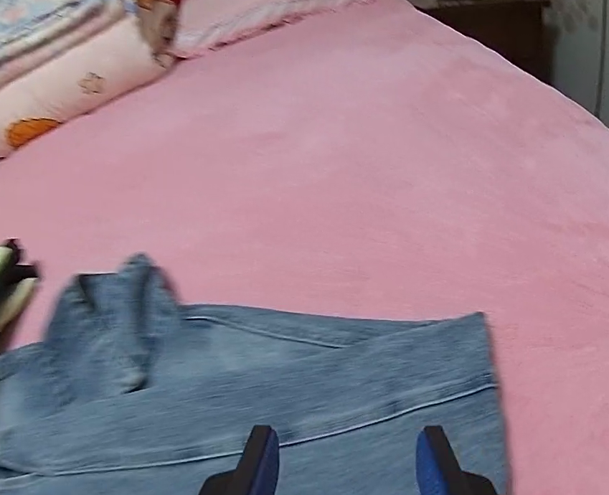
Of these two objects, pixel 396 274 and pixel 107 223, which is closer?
pixel 396 274

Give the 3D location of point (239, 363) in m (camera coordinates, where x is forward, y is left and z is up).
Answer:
(0.315, 0.048, -0.084)

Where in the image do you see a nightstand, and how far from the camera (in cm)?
[489, 16], 127.9 cm

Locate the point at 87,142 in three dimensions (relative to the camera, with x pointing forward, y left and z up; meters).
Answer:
(0.897, 0.488, 0.253)

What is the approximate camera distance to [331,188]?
1.530 feet

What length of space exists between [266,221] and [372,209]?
0.354ft

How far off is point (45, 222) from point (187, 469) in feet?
1.840

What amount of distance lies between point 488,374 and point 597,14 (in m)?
1.490

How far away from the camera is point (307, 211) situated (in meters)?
0.443

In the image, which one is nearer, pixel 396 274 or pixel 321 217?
pixel 396 274

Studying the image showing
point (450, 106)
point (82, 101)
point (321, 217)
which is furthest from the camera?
point (82, 101)

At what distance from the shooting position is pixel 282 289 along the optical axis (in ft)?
1.210

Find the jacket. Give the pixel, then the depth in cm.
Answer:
[216, 403], 28.6 cm

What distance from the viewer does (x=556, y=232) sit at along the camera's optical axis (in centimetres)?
33.1

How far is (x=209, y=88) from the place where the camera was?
90.2 cm

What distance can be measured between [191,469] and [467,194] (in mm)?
335

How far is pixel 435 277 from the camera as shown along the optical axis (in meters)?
0.332

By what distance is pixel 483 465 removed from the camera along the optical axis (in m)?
0.192

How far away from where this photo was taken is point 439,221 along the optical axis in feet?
1.249
